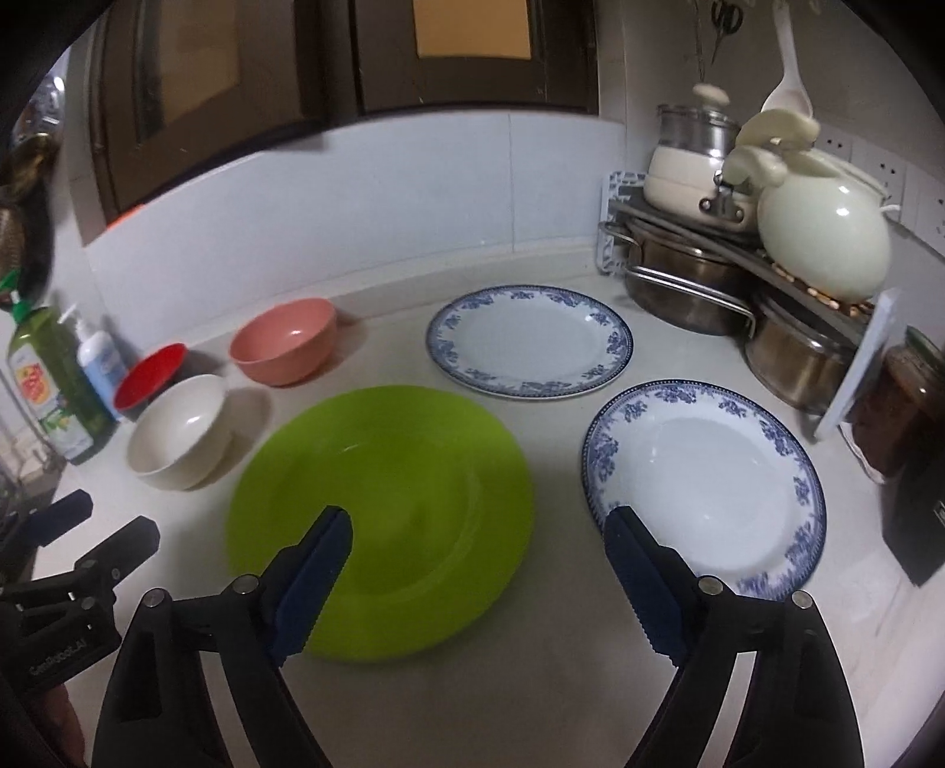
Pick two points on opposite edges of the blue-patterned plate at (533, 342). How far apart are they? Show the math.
Actual size ≈ 20.2 cm
Edge pixels: (427, 333), (632, 351)
Size in the image = √((632 - 427)² + (351 - 333)²) = 206 px
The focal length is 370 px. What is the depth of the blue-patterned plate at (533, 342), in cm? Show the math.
Depth = focal length · actual size / size in the image = 370 · 20.2 / 206 = 36.3 cm
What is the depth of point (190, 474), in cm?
21.6
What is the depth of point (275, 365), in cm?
29.0
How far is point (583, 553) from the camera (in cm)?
19.7
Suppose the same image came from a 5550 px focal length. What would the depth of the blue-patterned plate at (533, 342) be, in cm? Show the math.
Depth = focal length · actual size / size in the image = 5550 · 20.2 / 206 = 544.2 cm
